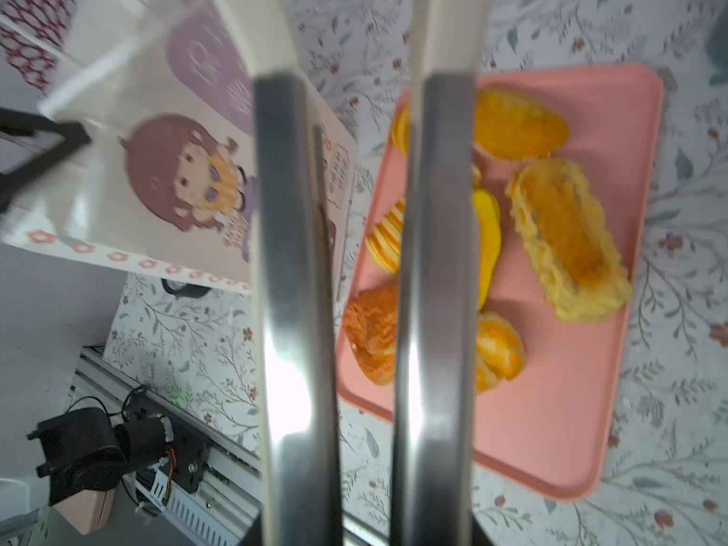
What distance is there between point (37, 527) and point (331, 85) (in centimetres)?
91.5

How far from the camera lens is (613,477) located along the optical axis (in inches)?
10.38

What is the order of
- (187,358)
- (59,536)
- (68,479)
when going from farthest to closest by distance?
(59,536)
(187,358)
(68,479)

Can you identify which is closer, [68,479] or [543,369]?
[543,369]

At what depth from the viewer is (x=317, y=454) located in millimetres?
50

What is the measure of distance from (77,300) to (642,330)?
0.885 m

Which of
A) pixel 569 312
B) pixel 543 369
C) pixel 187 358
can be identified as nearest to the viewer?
pixel 569 312

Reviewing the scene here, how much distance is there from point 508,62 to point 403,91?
5.07 inches

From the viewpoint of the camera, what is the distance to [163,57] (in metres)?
0.213

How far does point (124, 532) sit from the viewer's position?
19.78 inches

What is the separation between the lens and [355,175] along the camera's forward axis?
1.409 feet

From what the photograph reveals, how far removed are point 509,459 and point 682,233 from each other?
23.8 centimetres

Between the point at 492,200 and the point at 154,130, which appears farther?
the point at 492,200

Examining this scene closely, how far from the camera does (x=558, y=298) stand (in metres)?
0.267

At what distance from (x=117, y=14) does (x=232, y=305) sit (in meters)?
0.339

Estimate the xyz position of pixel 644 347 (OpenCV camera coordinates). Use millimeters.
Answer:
(238, 59, 268)

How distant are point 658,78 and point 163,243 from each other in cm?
44.1

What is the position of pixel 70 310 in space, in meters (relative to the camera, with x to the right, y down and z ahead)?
(-0.576, 0.068, 0.628)

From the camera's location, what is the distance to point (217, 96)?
0.824ft

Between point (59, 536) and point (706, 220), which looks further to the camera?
point (59, 536)

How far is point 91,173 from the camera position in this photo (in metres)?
0.191

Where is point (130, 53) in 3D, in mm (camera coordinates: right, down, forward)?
(-147, -129, 196)

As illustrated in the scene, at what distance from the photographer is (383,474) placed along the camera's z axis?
1.135ft
